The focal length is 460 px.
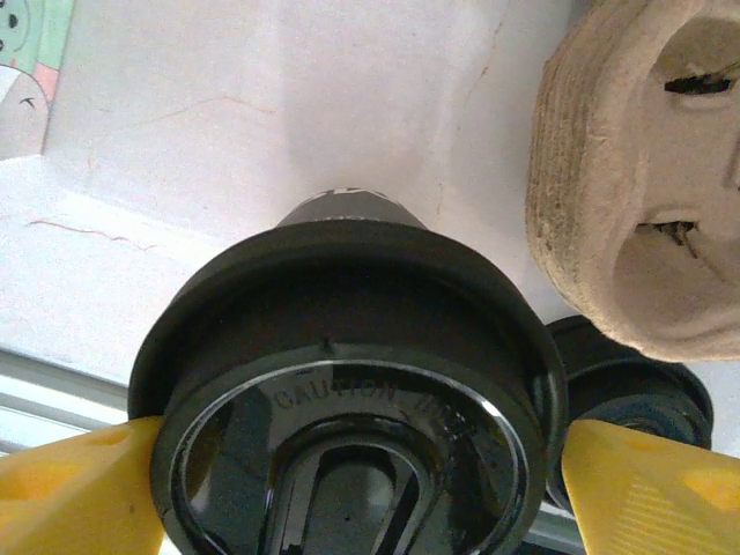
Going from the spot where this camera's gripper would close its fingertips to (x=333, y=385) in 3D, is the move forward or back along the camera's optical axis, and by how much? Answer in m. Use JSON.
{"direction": "back", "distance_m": 0.020}

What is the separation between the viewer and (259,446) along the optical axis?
7.8 centimetres

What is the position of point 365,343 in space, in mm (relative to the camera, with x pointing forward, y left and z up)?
(67, 0, -10)

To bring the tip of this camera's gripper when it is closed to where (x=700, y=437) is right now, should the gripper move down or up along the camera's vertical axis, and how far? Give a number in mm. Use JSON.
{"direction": "down", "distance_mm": 35}

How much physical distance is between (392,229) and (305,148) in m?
0.117

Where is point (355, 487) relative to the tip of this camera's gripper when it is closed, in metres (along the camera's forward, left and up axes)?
(-0.014, 0.003, -0.003)

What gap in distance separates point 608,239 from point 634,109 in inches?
1.27

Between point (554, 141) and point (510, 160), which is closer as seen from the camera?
point (554, 141)

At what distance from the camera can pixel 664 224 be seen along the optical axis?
16.1 centimetres

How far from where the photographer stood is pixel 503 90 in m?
0.181

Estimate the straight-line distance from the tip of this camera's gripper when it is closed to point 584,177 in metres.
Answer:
0.082

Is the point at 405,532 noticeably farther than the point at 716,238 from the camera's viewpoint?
No

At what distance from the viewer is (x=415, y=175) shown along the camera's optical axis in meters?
0.192

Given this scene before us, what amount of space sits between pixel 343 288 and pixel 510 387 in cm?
3.2

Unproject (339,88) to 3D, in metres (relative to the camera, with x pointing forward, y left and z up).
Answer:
(0.179, 0.011, 0.075)

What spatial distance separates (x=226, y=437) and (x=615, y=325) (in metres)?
0.108

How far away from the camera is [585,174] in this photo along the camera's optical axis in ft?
0.372

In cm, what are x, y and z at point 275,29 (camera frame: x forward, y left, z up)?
(17.0, 3.5, 9.4)

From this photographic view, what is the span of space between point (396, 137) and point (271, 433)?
0.140 m

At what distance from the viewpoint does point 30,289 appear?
20.4 cm

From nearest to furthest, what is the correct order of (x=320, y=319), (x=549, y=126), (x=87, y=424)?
(x=320, y=319) < (x=549, y=126) < (x=87, y=424)

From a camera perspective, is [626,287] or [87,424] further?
[87,424]

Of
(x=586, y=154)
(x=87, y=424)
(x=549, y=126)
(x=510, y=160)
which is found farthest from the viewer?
(x=87, y=424)

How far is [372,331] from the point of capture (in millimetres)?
70

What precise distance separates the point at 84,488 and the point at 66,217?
0.546 ft

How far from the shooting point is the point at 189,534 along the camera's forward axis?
0.275 ft

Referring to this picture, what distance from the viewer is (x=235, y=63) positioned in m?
0.174
